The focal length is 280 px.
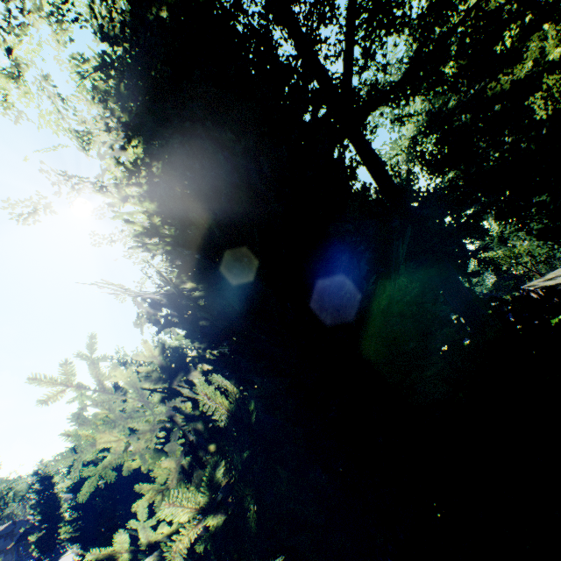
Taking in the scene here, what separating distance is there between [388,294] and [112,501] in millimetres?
24338

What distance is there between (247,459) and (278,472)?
382mm

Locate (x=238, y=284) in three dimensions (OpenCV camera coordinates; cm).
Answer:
(-78, 7, 522)

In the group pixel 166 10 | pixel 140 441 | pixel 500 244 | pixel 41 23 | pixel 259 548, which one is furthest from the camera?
pixel 500 244

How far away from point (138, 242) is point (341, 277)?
4.58m

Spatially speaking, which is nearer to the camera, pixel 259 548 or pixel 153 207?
pixel 259 548

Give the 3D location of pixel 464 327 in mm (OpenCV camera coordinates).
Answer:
(5082, 1298, 7762)

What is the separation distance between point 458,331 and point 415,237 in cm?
387

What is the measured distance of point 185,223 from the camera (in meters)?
6.30

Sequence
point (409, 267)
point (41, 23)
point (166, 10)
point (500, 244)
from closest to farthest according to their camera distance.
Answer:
point (409, 267), point (166, 10), point (41, 23), point (500, 244)

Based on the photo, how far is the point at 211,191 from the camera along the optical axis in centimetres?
739

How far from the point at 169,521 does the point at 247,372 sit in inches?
902

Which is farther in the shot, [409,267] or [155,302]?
[155,302]

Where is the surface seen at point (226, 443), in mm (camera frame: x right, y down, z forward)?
(-452, 1364, 2354)

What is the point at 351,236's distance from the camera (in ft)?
18.3

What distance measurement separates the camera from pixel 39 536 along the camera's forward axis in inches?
2074

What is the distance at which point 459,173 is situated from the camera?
29.1 m

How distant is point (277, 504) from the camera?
274 cm

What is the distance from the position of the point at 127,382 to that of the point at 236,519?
10.6 feet

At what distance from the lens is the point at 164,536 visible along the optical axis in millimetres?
4457

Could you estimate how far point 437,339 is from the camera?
430 centimetres

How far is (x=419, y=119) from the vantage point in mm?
25656

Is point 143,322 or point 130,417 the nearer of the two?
point 130,417
